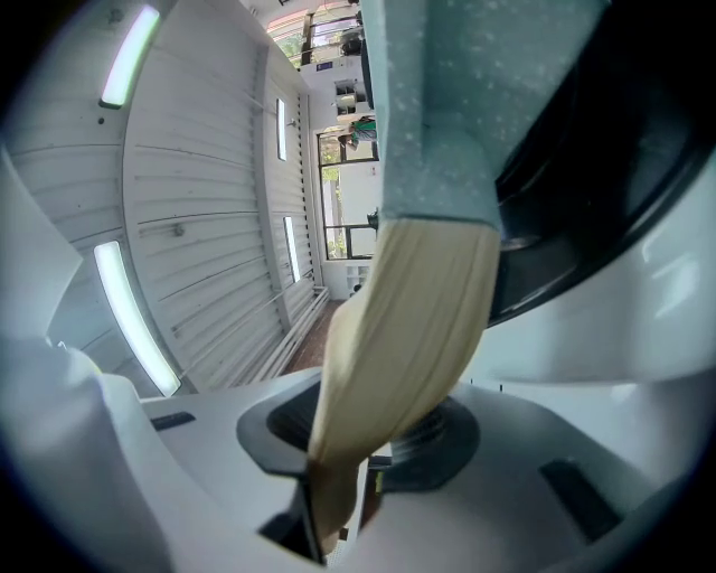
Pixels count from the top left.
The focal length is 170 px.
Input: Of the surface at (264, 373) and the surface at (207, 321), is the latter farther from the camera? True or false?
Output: false
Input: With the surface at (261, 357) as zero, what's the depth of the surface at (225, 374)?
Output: about -0.76 metres
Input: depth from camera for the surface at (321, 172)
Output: about 3.63 metres
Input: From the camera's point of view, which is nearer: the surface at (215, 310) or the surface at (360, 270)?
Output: the surface at (215, 310)
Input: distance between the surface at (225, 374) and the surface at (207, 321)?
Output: about 0.77 metres
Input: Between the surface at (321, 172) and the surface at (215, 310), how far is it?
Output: about 3.71 metres
